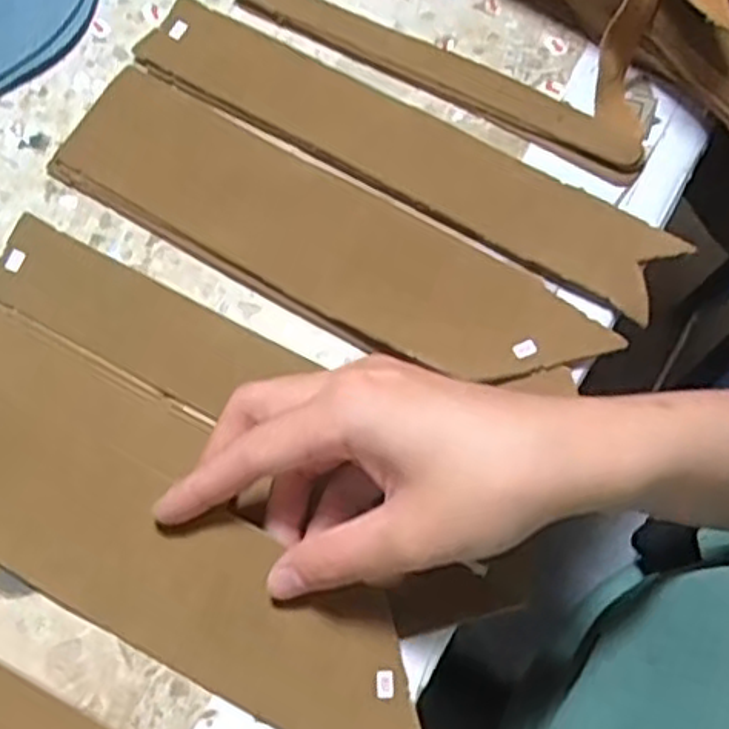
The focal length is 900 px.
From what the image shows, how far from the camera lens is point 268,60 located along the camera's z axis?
0.388 meters

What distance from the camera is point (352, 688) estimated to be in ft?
0.991

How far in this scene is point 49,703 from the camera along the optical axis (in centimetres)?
30.5

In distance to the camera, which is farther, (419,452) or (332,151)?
(332,151)

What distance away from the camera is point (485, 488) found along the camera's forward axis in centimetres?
26.6

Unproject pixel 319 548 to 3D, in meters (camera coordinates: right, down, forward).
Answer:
(-0.015, 0.059, 0.288)

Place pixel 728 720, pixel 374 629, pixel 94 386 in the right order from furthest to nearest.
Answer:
pixel 94 386 > pixel 374 629 > pixel 728 720

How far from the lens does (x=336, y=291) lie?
34.6 centimetres

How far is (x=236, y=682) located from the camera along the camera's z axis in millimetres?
304

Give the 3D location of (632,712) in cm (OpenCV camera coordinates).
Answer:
(8.6, 11.2, 29.5)

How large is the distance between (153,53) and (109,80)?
2.4 centimetres

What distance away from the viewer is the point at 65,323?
1.166ft

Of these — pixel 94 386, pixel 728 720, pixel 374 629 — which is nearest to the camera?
pixel 728 720

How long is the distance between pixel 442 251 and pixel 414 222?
16 mm

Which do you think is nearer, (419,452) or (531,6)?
(419,452)

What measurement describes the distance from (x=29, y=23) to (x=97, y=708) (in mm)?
288

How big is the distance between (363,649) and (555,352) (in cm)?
12.9

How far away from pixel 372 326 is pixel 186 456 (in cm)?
8.4

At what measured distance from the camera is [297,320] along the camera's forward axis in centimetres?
35.4

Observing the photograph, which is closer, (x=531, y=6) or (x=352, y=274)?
(x=352, y=274)

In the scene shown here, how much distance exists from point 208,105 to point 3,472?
0.571 ft

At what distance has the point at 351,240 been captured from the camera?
0.353m

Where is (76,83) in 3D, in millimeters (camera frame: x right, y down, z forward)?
(-129, -125, 396)
